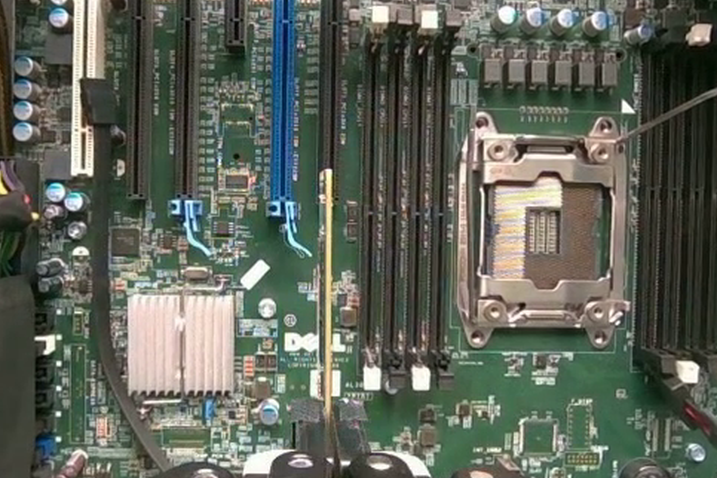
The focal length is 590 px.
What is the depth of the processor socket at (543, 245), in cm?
25.8
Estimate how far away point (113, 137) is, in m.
0.244
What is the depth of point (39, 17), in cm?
24.8
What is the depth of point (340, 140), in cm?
25.4
